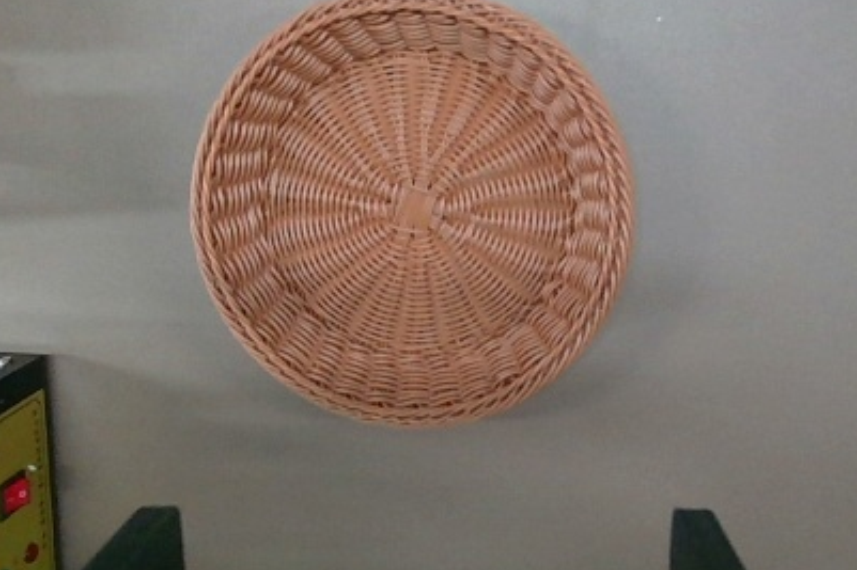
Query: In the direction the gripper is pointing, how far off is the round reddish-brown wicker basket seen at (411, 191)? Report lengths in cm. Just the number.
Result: 43.3
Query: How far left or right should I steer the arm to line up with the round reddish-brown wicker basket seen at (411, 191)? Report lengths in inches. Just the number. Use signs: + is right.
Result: -1.8
